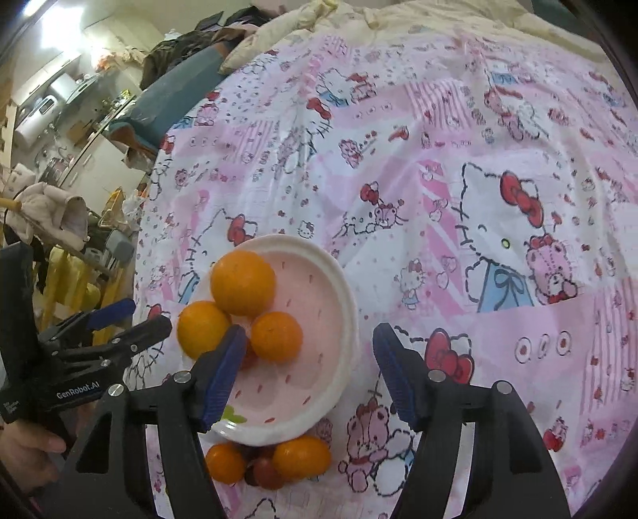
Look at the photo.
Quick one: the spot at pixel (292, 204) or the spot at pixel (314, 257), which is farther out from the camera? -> spot at pixel (292, 204)
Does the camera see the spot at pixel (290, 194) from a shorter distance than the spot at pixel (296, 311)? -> No
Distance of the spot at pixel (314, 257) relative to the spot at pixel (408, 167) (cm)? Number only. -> 13.9
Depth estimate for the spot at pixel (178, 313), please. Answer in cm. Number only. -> 27.1
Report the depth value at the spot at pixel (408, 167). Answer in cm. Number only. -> 22.8
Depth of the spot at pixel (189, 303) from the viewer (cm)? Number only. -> 25.6
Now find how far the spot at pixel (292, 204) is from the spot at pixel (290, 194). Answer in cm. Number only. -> 1.6
